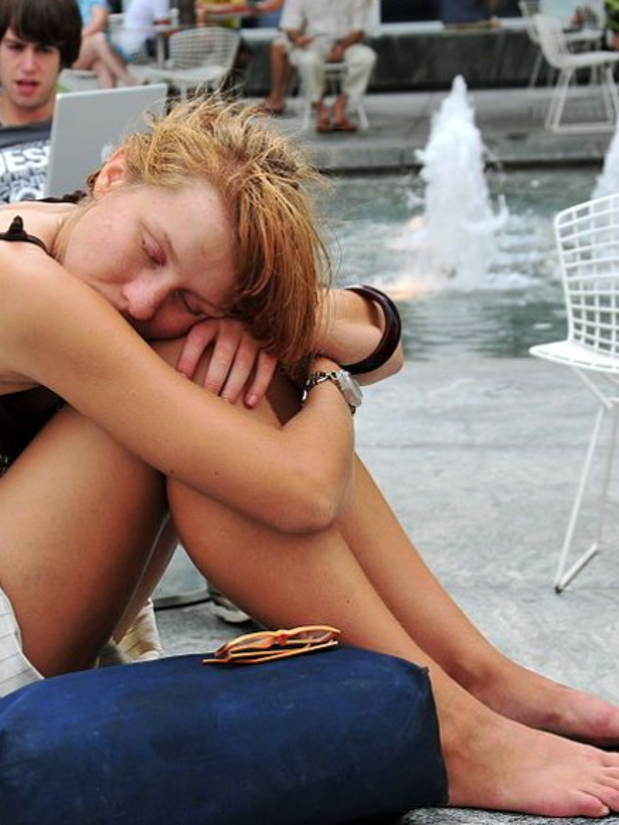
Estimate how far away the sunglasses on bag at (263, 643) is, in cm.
229.9
